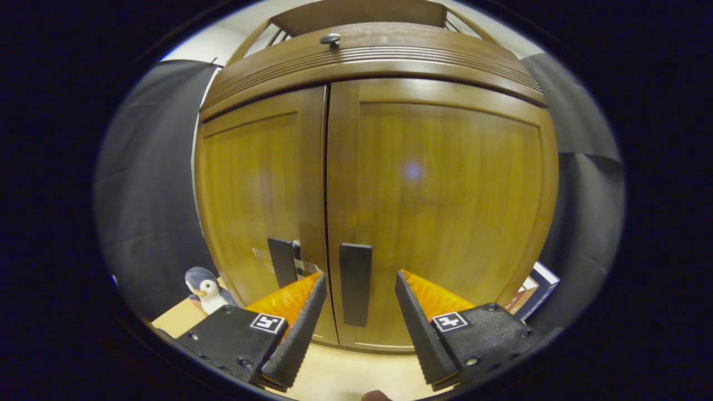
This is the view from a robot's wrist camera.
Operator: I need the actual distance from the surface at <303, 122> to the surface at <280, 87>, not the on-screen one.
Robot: 0.072 meters.
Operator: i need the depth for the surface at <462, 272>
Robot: 0.157 meters.
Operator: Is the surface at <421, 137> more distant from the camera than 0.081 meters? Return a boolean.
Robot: True
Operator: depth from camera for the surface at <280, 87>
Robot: 0.153 meters.
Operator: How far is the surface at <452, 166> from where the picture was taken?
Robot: 0.138 meters.
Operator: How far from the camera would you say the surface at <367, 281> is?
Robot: 0.156 meters.
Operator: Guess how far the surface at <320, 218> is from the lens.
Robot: 0.181 meters.
